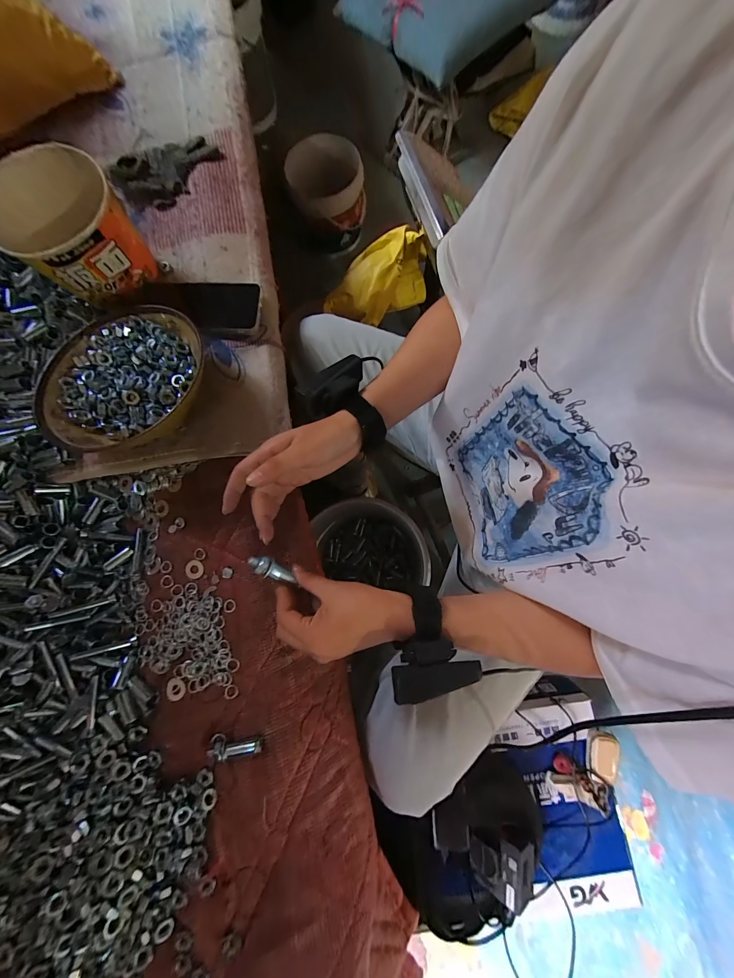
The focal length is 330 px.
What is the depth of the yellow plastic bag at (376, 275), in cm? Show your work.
Edges: (323, 307), (427, 256)
Real span ~ 25.0 cm
Span in pixels = sqrt((427 - 323)**2 + (307 - 256)**2) = 116 px
Depth = focal length * real span / span in pixels = 330 * 25.0 / 116 = 71.1 cm
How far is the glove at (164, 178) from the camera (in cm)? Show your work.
Edges: (114, 187), (224, 155)
Real span ~ 17.7 cm
Span in pixels = sqrt((224 - 114)**2 + (187 - 155)**2) = 115 px
Depth = focal length * real span / span in pixels = 330 * 17.7 / 115 = 50.8 cm
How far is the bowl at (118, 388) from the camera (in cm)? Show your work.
Edges: (38, 379), (201, 379)
Real span ~ 19.7 cm
Span in pixels = 201 - 38 = 163 px
Depth = focal length * real span / span in pixels = 330 * 19.7 / 163 = 39.9 cm
